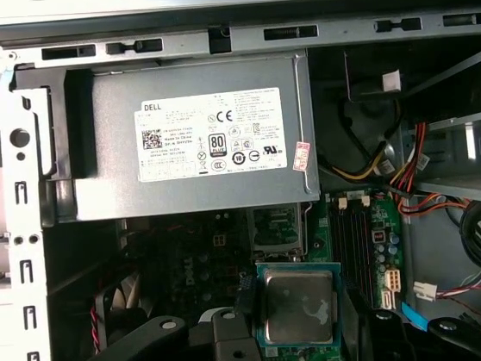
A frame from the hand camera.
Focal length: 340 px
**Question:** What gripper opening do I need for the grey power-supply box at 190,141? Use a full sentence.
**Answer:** The grey power-supply box at 190,141 is roughly 7.8 centimeters across.

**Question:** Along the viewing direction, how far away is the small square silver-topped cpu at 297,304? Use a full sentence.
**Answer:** From the lens, the small square silver-topped cpu at 297,304 is about 14.9 centimeters away.

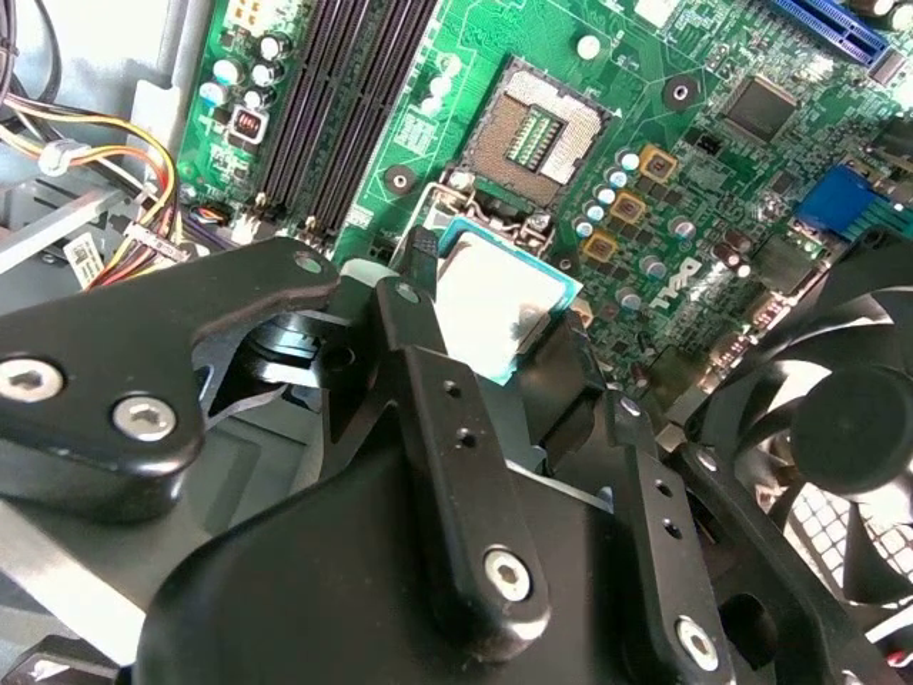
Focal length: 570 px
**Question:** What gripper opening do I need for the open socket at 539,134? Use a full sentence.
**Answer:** The open socket at 539,134 is roughly 4.1 centimeters across.

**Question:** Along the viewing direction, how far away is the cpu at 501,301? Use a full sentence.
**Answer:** From the lens, the cpu at 501,301 is about 14.6 centimeters away.

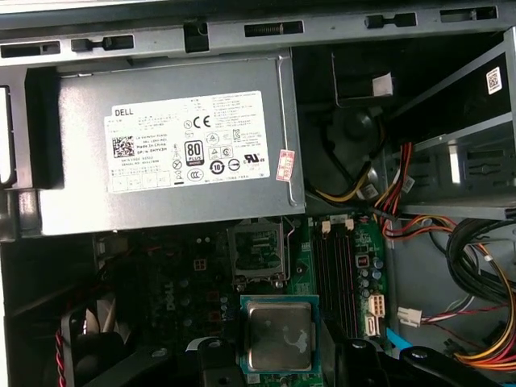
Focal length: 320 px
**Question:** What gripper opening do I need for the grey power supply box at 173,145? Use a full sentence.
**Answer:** The grey power supply box at 173,145 is roughly 8.0 centimeters across.

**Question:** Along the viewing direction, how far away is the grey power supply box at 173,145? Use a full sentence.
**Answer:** From the lens, the grey power supply box at 173,145 is about 15.4 centimeters away.

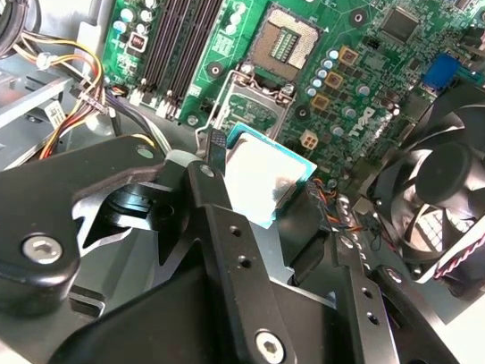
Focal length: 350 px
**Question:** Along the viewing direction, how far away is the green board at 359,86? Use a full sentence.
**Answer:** From the lens, the green board at 359,86 is about 26.2 centimeters away.

